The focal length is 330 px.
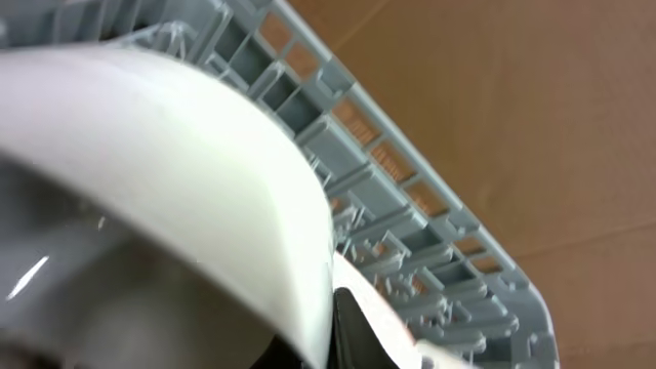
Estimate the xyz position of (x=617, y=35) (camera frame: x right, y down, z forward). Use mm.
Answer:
(267, -134, 301)

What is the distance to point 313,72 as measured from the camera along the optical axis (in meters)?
0.296

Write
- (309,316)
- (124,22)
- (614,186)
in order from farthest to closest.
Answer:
(614,186)
(124,22)
(309,316)

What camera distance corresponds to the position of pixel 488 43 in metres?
0.347

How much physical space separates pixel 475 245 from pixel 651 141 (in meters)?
0.202

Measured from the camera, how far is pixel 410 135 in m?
0.435

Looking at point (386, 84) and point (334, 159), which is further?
point (386, 84)

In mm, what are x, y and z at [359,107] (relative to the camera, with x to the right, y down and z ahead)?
(30, -67, 296)

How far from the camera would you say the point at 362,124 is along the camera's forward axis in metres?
0.303

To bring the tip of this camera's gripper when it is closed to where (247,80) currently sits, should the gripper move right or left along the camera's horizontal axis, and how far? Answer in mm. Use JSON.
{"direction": "left", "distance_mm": 73}

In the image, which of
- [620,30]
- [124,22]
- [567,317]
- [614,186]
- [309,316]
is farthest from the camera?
[567,317]

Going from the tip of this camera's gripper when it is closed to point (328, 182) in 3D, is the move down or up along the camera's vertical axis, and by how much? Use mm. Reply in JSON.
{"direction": "up", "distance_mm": 35}

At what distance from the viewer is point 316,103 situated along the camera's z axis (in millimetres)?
306

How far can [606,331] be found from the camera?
446mm

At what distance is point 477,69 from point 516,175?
13.8 centimetres

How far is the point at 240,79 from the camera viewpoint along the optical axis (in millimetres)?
313

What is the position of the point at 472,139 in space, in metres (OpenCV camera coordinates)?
(0.179, -0.053, 0.404)

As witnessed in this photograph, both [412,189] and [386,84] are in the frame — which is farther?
[386,84]

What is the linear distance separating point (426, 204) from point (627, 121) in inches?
8.53

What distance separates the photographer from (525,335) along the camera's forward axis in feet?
1.117

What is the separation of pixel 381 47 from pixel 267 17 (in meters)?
0.167

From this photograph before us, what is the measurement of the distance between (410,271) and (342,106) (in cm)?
17.9

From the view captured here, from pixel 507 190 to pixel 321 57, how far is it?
290 millimetres

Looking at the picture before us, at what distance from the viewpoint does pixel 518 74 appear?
349mm

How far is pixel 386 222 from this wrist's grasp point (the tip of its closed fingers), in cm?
24.5

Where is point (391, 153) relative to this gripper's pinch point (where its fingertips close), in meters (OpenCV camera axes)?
(0.061, -0.062, 0.213)

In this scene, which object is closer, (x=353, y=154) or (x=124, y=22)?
(x=124, y=22)
